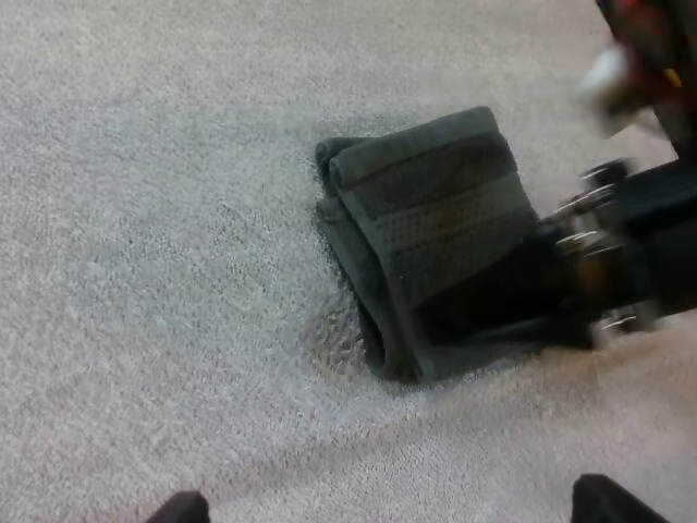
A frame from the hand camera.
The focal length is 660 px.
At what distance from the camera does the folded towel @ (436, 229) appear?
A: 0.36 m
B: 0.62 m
A
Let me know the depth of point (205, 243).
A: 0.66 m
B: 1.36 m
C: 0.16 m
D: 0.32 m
D
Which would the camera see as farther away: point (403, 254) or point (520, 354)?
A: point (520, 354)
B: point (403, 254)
A
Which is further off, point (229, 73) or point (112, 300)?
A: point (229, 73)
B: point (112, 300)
A
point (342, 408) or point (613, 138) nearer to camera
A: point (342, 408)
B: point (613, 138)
A
